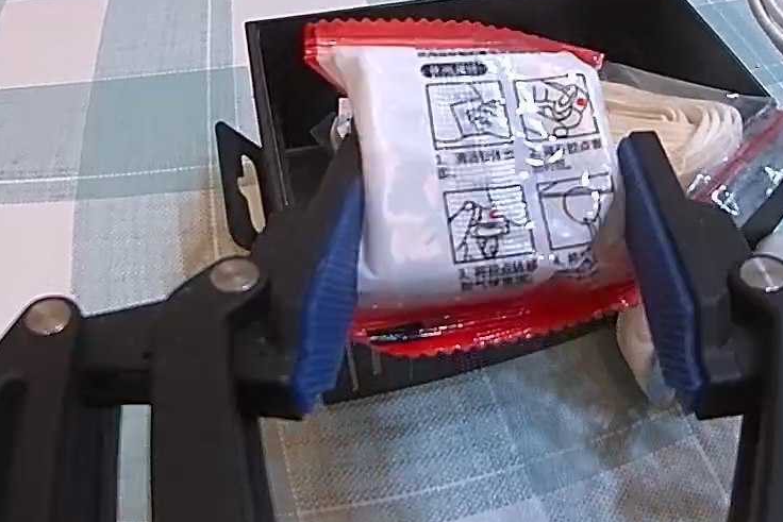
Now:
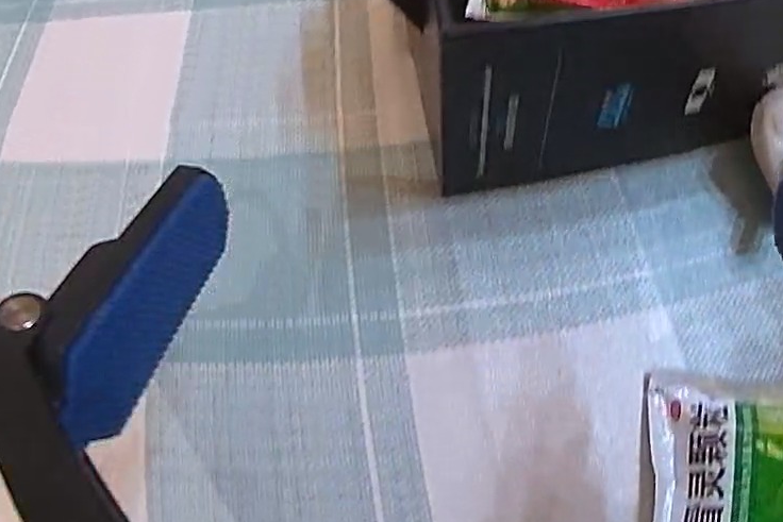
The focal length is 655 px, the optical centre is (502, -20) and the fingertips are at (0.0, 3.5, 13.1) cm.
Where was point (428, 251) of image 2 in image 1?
[315, 455]
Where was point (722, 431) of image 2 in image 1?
out of view
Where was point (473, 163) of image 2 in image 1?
[347, 382]
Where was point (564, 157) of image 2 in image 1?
[434, 369]
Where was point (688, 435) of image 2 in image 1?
out of view
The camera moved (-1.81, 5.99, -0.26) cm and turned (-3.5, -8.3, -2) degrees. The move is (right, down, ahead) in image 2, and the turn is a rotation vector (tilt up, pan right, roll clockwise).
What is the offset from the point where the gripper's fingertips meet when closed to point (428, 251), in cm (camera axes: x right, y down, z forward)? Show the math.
In image 1: (315, 455)
Lens distortion: too large to triangulate
Estimated depth ≈ 18.3 cm
Right of the camera ≈ -2.2 cm
Down from the camera ≈ 8.1 cm
From the fingertips = (right, down, depth) - fingertips = (-2.2, 8.1, 18.3) - (0.0, 3.5, 13.1) = (-2.2, 4.6, 5.2) cm
Would the fingertips close on that exact spot? no
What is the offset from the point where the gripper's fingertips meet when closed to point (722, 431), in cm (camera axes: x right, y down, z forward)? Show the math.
In image 1: out of view, so can't triangulate
Estimated depth ≈ 13.2 cm
Right of the camera ≈ 5.7 cm
Down from the camera ≈ 11.6 cm
From the fingertips = (right, down, depth) - fingertips = (5.7, 11.6, 13.2) - (0.0, 3.5, 13.1) = (5.7, 8.1, 0.1) cm
Would the fingertips close on that exact spot? no
